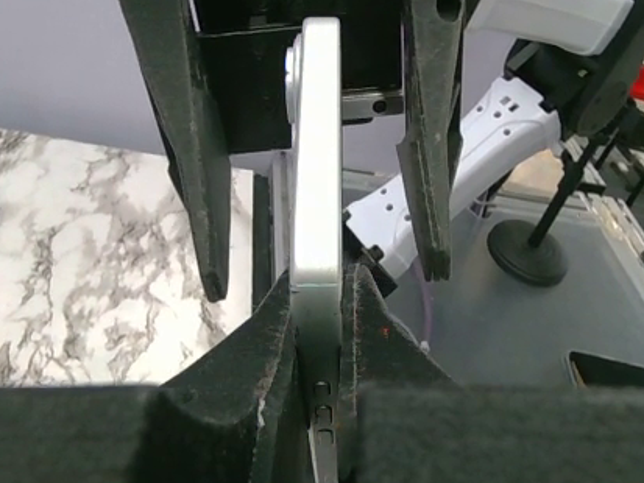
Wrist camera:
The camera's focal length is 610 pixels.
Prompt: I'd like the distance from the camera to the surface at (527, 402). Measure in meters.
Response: I'd say 0.033 meters.

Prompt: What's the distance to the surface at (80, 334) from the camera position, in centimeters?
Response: 56.0 centimeters or so.

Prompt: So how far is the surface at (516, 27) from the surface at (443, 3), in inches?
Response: Straight line: 9.4 inches.

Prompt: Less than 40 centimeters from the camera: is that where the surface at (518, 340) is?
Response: no

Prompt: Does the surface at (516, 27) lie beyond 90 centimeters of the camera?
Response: no

